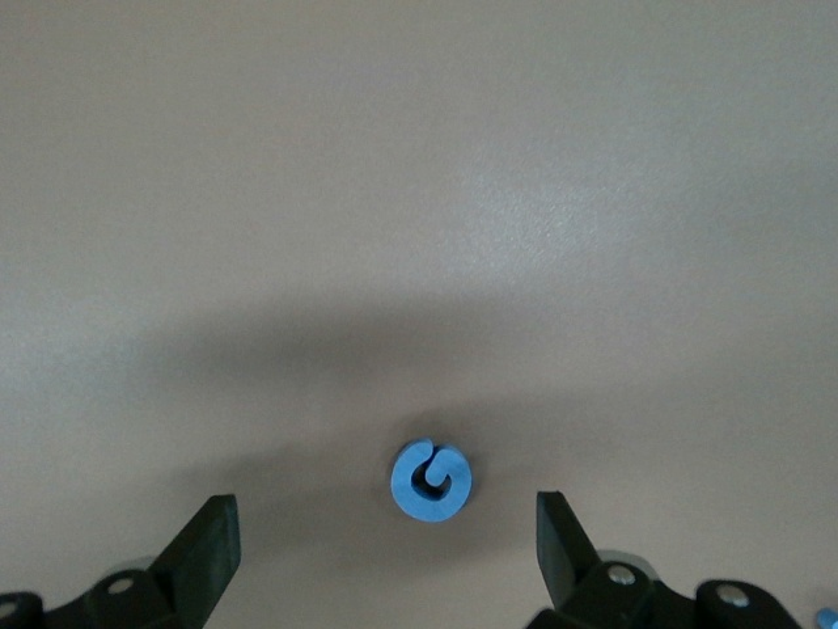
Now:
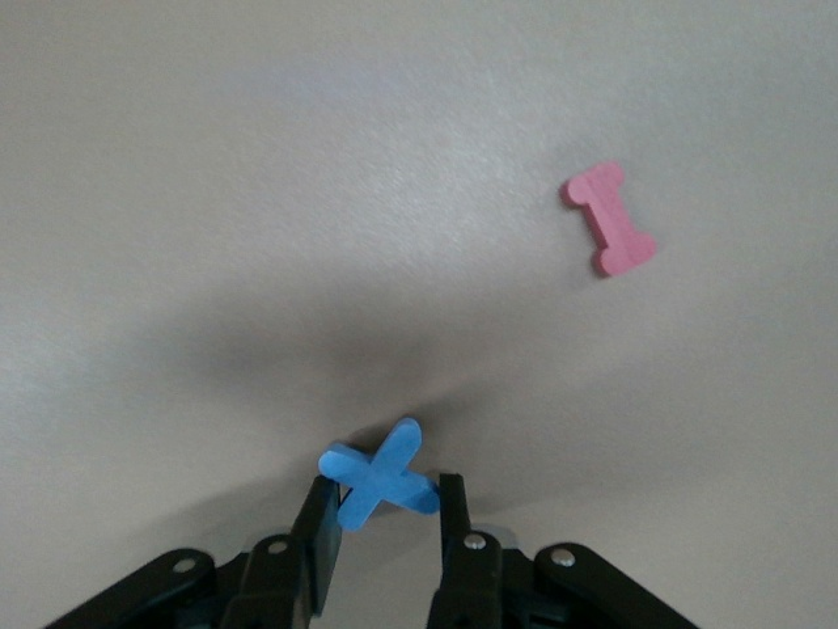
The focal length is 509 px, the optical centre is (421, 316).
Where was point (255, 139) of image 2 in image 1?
[806, 371]
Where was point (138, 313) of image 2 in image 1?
[687, 477]
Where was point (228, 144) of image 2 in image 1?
[786, 371]
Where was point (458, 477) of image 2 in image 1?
on the gripper
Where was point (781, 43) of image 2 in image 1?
out of view
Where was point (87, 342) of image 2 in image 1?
[644, 491]
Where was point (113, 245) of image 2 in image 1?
[683, 426]
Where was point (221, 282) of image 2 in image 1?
[754, 466]
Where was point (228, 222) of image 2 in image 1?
[771, 424]
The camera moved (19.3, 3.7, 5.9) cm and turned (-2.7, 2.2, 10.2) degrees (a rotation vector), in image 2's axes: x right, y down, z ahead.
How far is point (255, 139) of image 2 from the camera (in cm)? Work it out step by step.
Same point in image 1: (806, 371)
Lens distortion: small
Without the rotation = (806, 371) rotated by (2.7, -2.2, -10.2) degrees = (777, 281)
Parallax in x = 777 - 255 = 522 px
Pixels from centre = 777 - 421 = 356 px
Depth = (focal length × move right - pixels from centre × move ahead) / parallax = (509 × 19.3 - 356 × 5.9) / 522 = (9823.7 - 2100.4) / 522 = 7723.3 / 522 = 14.8 cm
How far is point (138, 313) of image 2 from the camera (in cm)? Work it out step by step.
Same point in image 1: (687, 477)
Lens distortion: small
Without the rotation = (687, 477) rotated by (2.7, -2.2, -10.2) degrees = (681, 402)
Parallax in x = 681 - 138 = 543 px
Pixels from centre = 681 - 421 = 260 px
Depth = (focal length × move right - pixels from centre × move ahead) / parallax = (509 × 19.3 - 260 × 5.9) / 543 = (9823.7 - 1534) / 543 = 8289.7 / 543 = 15.3 cm
